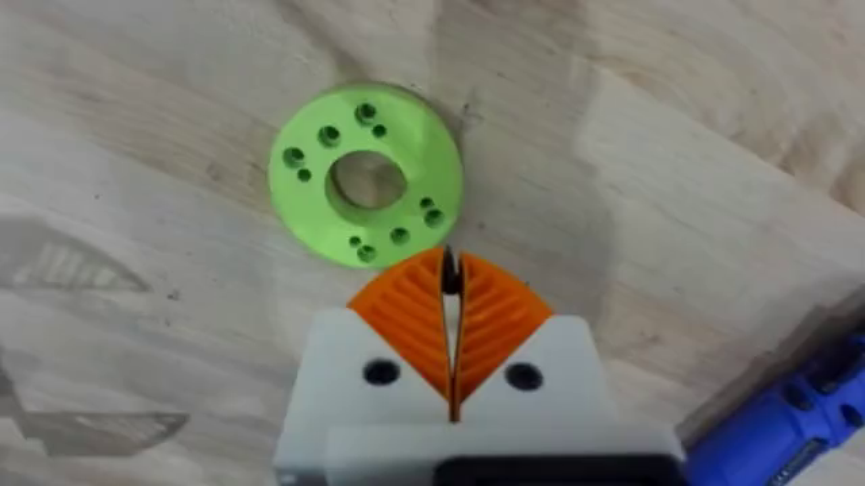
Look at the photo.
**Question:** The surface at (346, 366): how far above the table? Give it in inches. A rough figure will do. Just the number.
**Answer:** 6

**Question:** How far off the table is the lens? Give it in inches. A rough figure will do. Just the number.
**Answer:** 9

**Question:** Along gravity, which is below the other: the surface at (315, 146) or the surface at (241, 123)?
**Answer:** surface at (241, 123)

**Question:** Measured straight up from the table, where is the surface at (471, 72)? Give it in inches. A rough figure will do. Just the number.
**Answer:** 0

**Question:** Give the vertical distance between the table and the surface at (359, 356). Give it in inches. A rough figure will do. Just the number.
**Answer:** 6

